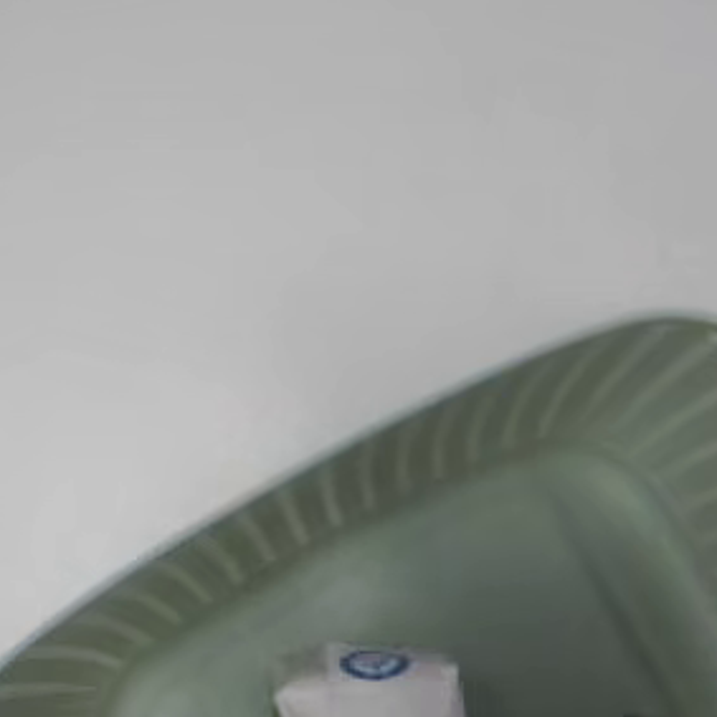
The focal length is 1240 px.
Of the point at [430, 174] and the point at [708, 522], the point at [430, 174] is lower.
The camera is 36 centimetres above the table.
